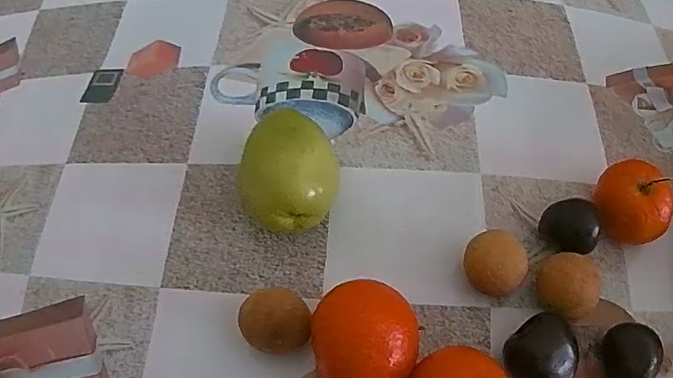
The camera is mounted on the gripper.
- Give your best guess for how wide the green pear-like fruit @ (288, 170) is. Answer in inches. Just the number.
= 1.6
- Which is farther out, the green pear-like fruit @ (288, 170) or the orange @ (364, 328)?
= green pear-like fruit
